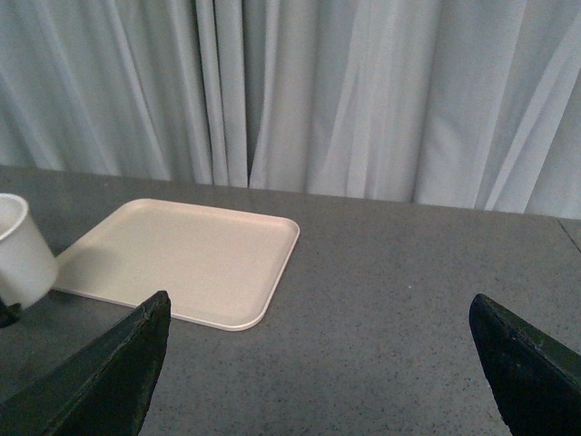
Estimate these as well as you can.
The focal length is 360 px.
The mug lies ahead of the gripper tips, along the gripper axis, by 7 in.
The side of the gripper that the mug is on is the left.
